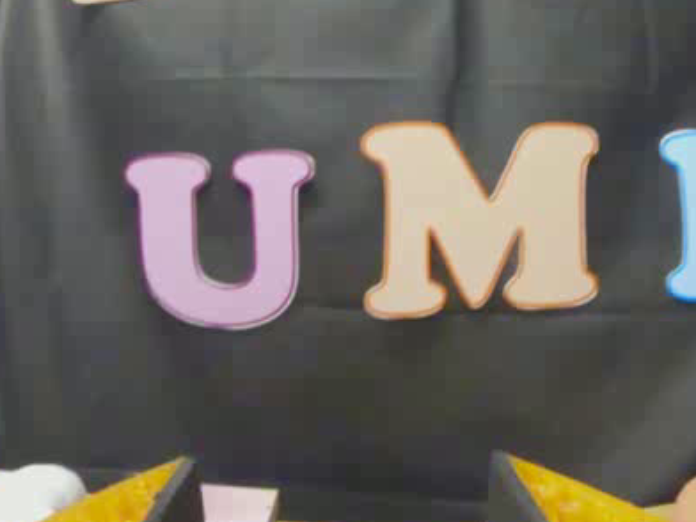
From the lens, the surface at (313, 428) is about 35.5 inches away.
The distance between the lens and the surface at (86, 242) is 35.9 inches.
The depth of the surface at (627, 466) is 32.6 inches.
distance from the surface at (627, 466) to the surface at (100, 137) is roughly 42.5 inches
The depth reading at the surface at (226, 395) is 35.9 inches.
